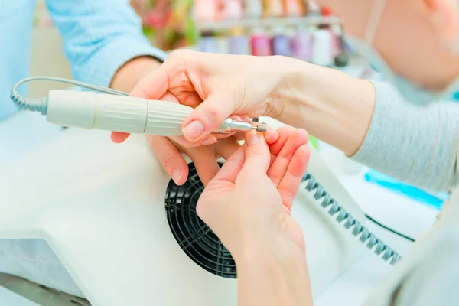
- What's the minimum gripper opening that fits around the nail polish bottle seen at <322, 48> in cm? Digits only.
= 3.2
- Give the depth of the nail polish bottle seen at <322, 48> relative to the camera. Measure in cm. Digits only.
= 109.4
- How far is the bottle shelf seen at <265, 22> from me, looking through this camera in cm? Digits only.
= 113.5
